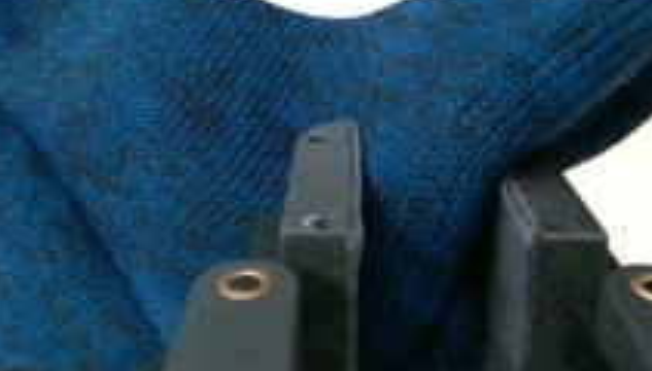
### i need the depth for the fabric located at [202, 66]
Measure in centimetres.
12.5 cm.

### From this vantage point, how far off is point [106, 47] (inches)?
5.5 in.

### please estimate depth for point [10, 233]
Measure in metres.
0.148 m.

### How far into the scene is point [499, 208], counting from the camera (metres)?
0.082 m.

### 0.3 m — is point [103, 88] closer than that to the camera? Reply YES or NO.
YES.

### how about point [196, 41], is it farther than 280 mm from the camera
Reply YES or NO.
NO.

